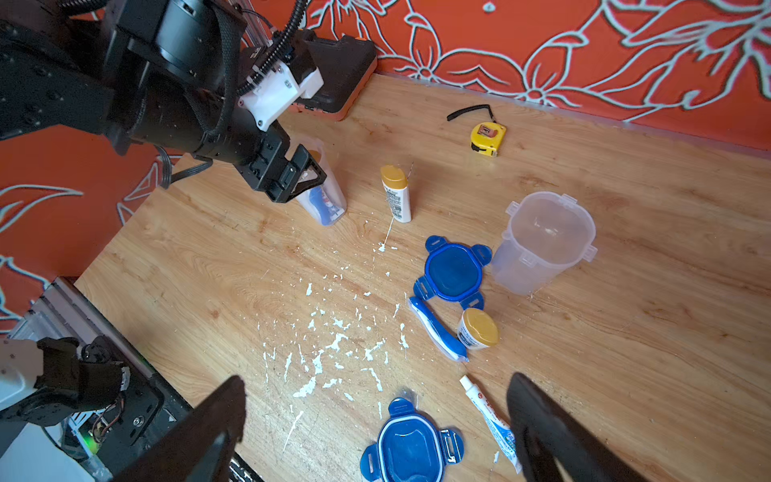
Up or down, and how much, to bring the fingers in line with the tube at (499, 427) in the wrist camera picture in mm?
Down 248 mm
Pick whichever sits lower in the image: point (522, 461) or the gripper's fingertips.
Point (522, 461)
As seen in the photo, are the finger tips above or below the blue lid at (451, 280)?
Below
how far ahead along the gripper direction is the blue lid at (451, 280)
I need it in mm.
279 mm
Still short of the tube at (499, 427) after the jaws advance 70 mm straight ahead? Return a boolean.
True
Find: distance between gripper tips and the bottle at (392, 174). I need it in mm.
307 mm
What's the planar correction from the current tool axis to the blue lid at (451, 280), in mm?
Right 110 mm; down 154 mm
